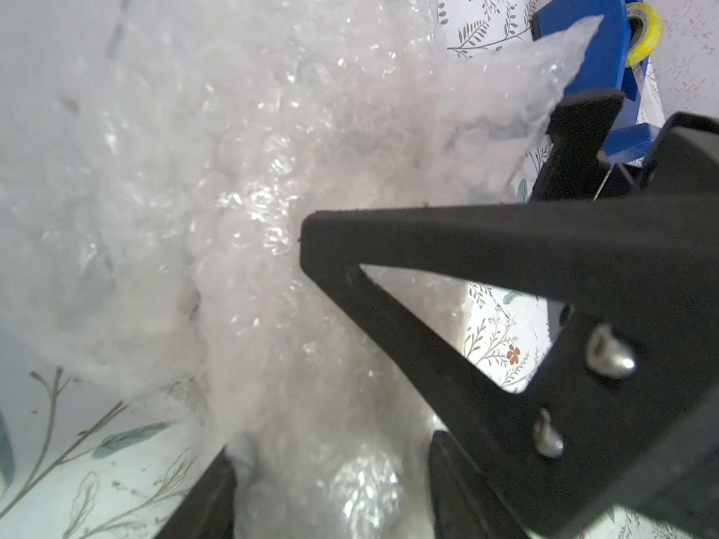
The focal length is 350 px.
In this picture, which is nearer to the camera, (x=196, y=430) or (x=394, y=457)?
(x=394, y=457)

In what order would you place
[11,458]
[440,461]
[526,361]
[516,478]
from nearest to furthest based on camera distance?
1. [516,478]
2. [440,461]
3. [11,458]
4. [526,361]

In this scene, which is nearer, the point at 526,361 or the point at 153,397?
the point at 153,397

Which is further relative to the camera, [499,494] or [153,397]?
[153,397]

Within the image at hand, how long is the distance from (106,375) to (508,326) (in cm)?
22.5

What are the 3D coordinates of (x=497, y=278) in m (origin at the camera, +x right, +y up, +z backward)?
(0.025, -0.001, -0.063)

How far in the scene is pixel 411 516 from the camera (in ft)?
0.294

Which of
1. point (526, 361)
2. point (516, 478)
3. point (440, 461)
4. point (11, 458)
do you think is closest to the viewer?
point (516, 478)

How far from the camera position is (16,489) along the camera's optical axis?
0.109 meters

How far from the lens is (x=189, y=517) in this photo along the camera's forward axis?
6.7cm

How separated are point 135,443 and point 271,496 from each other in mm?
73

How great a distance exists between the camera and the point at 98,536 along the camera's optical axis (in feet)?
0.387

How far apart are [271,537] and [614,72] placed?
0.375 meters

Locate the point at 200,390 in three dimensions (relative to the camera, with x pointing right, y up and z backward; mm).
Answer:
(-63, -45, -137)

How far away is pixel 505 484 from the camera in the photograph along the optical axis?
6.8 centimetres

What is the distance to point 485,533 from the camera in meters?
0.065

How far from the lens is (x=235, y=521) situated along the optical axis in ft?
0.267

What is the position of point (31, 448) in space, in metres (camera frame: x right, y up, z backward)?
(-0.106, -0.054, -0.111)

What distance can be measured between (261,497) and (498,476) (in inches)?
2.13

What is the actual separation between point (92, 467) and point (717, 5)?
0.802m

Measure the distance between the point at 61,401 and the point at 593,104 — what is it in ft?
0.652

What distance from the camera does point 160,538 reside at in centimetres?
6.3

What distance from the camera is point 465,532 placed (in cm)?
7.4
